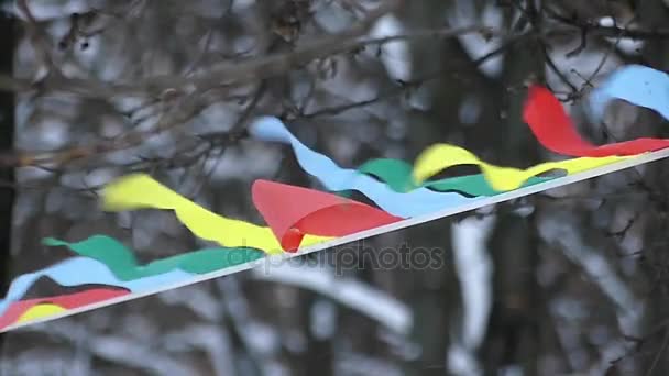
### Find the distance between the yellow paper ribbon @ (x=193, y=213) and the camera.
4.5 ft

